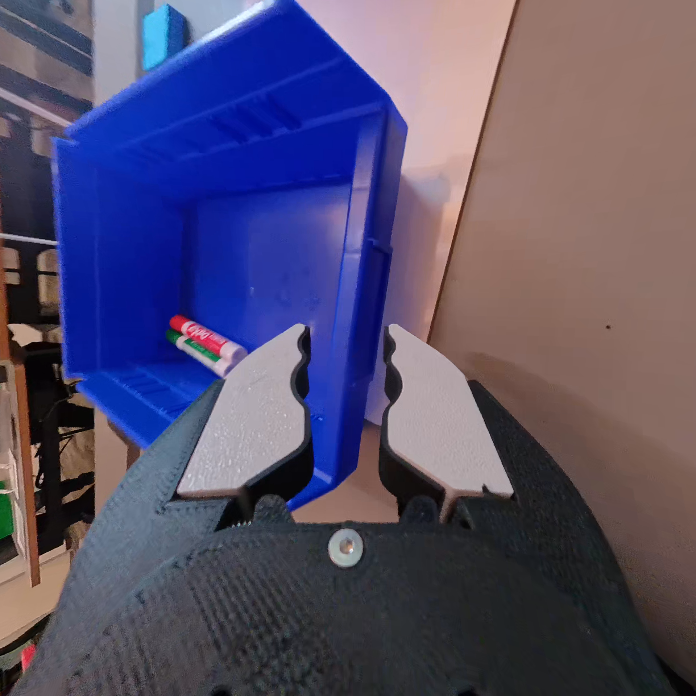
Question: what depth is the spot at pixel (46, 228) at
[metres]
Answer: 1.271

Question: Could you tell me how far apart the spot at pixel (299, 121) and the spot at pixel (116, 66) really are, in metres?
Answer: 0.457

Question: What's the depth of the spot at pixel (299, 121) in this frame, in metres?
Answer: 0.157

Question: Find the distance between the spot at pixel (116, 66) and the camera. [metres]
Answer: 0.397

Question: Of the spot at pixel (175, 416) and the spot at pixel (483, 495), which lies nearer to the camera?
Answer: spot at pixel (483, 495)

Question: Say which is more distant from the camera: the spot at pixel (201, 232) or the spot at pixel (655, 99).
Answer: spot at pixel (201, 232)

